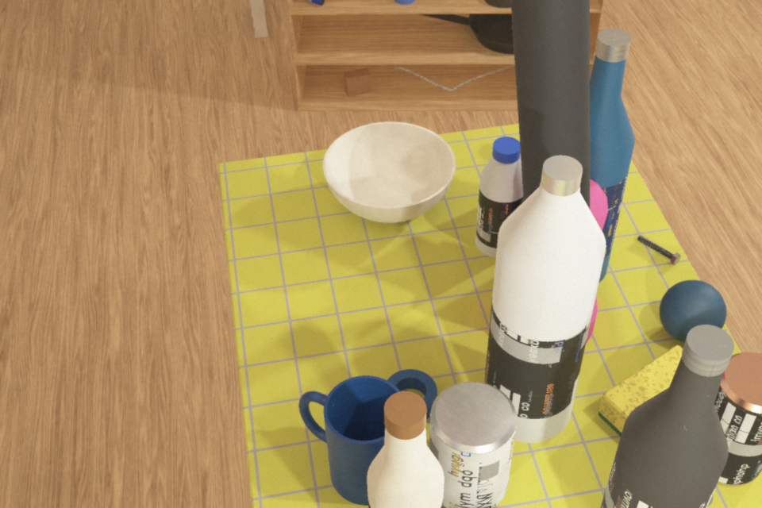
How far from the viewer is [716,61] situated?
2838 millimetres

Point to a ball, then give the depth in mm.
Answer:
(690, 308), 962 mm

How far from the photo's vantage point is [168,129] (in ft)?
8.735

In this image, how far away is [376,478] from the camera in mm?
726

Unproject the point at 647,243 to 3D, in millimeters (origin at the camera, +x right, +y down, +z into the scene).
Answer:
(306, -12, 1099)

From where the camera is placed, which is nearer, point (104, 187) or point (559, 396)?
point (559, 396)

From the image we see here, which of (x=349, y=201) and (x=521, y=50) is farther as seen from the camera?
(x=349, y=201)

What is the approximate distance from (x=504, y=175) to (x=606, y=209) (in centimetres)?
12.5

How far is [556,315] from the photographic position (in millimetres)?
790

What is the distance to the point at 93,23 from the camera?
305.1 cm

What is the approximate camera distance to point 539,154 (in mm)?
839

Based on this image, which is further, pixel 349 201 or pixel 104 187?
pixel 104 187

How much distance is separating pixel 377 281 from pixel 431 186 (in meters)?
0.158

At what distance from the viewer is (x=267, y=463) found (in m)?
0.914

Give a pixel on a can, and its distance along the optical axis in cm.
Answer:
(741, 417), 81.6 cm

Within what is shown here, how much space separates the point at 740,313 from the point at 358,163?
1304 millimetres

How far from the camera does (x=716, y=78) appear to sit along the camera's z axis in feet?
9.111

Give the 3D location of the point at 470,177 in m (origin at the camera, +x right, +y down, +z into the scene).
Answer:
(0.112, -0.096, 1.197)

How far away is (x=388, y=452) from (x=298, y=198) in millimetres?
532
